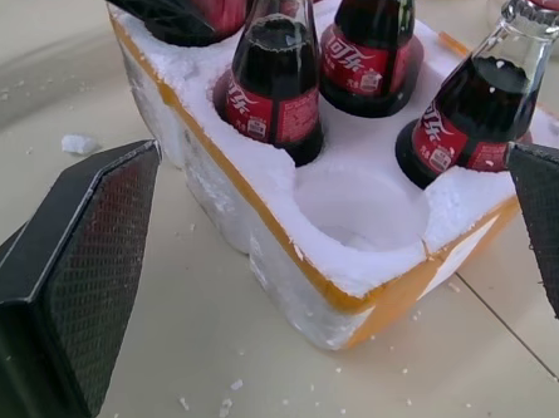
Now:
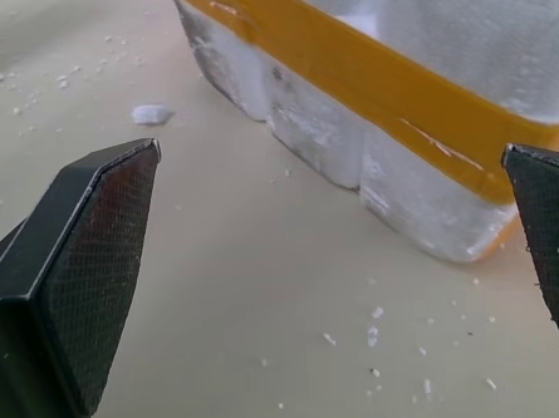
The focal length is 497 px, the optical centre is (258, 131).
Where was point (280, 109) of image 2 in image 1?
[190, 167]
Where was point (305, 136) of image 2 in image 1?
[208, 197]
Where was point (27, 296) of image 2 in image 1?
on the gripper
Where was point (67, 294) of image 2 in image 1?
on the gripper
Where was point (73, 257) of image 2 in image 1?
on the gripper
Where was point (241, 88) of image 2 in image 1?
[163, 137]
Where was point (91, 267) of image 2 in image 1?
on the gripper
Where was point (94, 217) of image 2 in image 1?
on the gripper
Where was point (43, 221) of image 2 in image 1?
on the gripper
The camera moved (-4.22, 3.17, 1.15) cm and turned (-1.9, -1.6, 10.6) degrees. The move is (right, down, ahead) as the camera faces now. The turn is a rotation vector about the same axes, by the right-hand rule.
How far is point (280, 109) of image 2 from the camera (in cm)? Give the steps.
Match in image 1: (190, 167)
Lens distortion: small
Corrected for the turn = (190, 167) rotated by (1.9, 1.6, -10.6) degrees = (210, 161)
Disparity in x = 210 − 280 = -70 px
Pixels from centre = 210 − 258 = -48 px
Depth = (focal length × move right − pixels from centre × move ahead) ÷ disparity = (497 × (-4.22) − (-48) × 1.15) ÷ (-70) = (-2097.34 − (-55.2)) ÷ (-70) = -2042.14 ÷ (-70) = 29.2 cm
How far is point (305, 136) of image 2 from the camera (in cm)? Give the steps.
Match in image 1: (208, 197)
Lens distortion: small
Corrected for the turn = (208, 197) rotated by (1.9, 1.6, -10.6) degrees = (233, 187)
Disparity in x = 233 − 305 = -72 px
Pixels from centre = 233 − 258 = -25 px
Depth = (focal length × move right − pixels from centre × move ahead) ÷ disparity = (497 × (-4.22) − (-25) × 1.15) ÷ (-72) = (-2097.34 − (-28.75)) ÷ (-72) = -2068.59 ÷ (-72) = 28.7 cm
